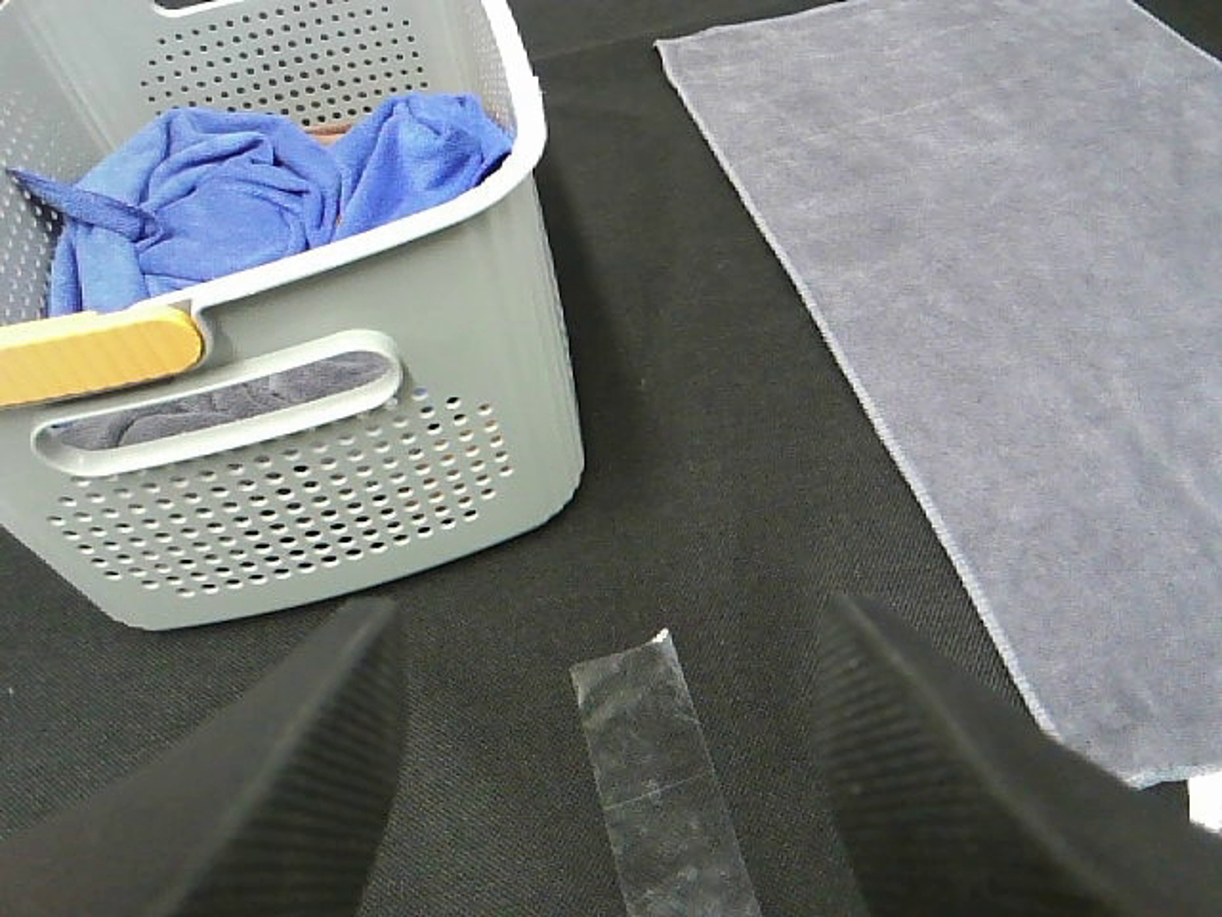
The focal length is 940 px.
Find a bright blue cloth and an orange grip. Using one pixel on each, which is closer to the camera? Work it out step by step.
Bright blue cloth: pixel (251, 182), depth ≈ 53.1 cm
Orange grip: pixel (96, 352), depth ≈ 28.0 cm
Comparison: 28.0 < 53.1
Closer: orange grip
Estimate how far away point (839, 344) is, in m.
0.493
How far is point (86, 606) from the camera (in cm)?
44.3
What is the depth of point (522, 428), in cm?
38.1
